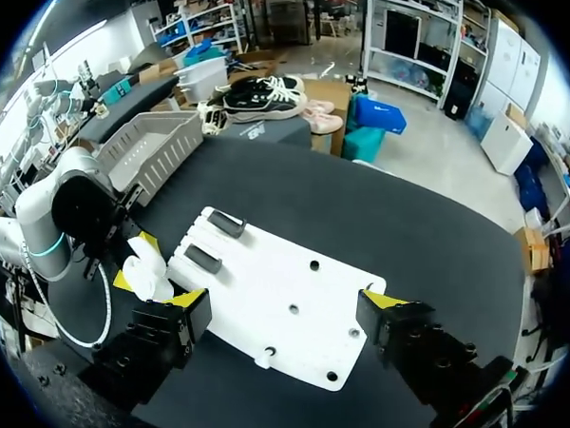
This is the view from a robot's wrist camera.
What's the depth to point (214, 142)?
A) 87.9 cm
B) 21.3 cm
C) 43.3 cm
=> C
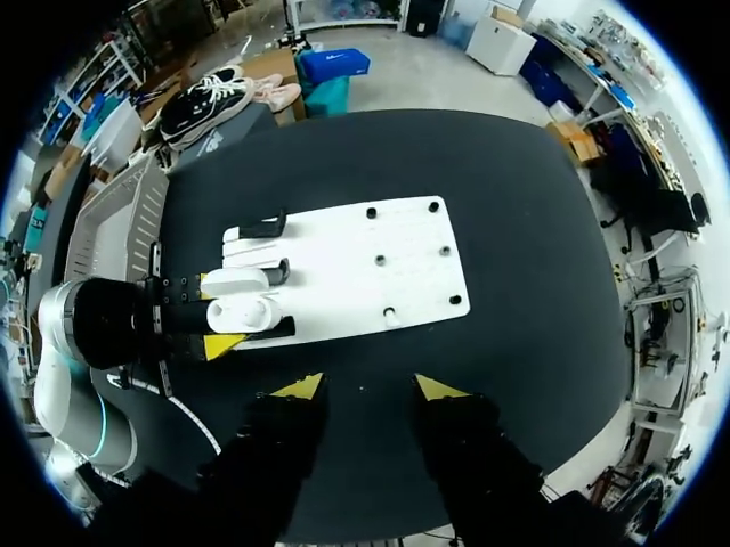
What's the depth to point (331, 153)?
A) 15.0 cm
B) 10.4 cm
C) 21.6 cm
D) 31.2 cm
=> D
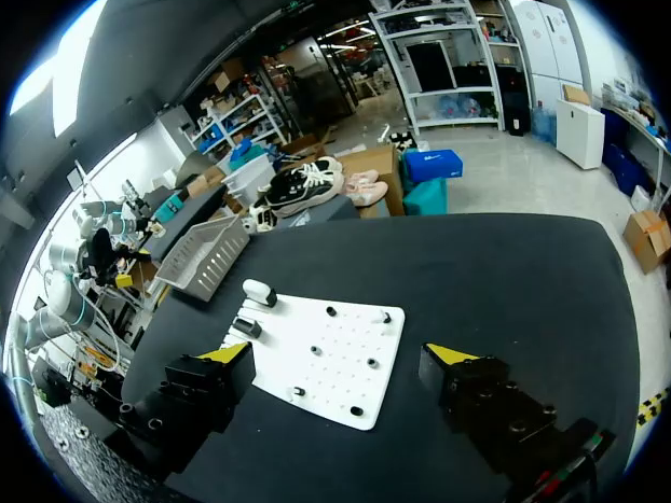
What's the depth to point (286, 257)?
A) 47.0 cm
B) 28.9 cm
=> A
